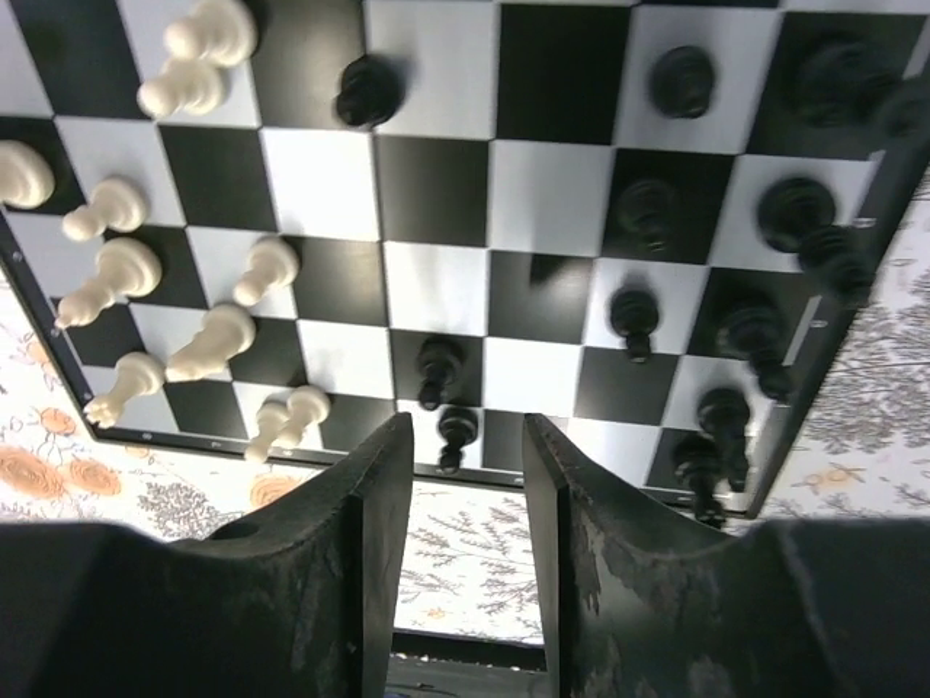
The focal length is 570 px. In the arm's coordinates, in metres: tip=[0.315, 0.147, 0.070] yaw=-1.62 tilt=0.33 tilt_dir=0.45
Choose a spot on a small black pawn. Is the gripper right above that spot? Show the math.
Small black pawn: pixel (634, 311)
Where the gripper would land: (488, 337)
Error right in the picture ≈ 0.044 m
Error up in the picture ≈ 0.017 m
Picture right, in the arm's axes = (cos(yaw), sin(yaw)) = (cos(-1.62), sin(-1.62)) = (-0.049, -0.999)
Picture up, in the arm's axes = (-sin(yaw), cos(yaw)) = (0.999, -0.049)
Move = error right × picture right + error up × picture up = 0.044 × (-0.049, -0.999) + 0.017 × (0.999, -0.049) = (0.015, -0.045) m
Goal = tip + move = (0.315, 0.147) + (0.015, -0.045) = (0.330, 0.102) m
Distance to move = √(0.015² + (-0.045)²) = 0.047 m
Lined up (within 0.02 m)? 0.047 ≥ 0.02, so no
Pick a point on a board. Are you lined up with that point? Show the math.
Board: pixel (459, 221)
Where the gripper would land: (488, 337)
Error right in the picture ≈ -0.008 m
Error up in the picture ≈ 0.041 m
Picture right, in the arm's axes = (cos(yaw), sin(yaw)) = (cos(-1.62), sin(-1.62)) = (-0.049, -0.999)
Picture up, in the arm's axes = (-sin(yaw), cos(yaw)) = (0.999, -0.049)
Move = error right × picture right + error up × picture up = -0.008 × (-0.049, -0.999) + 0.041 × (0.999, -0.049) = (0.041, 0.006) m
Goal = tip + move = (0.315, 0.147) + (0.041, 0.006) = (0.356, 0.153) m
Distance to move = √(0.041² + 0.006²) = 0.041 m
Lined up (within 0.02 m)? 0.041 ≥ 0.02, so no
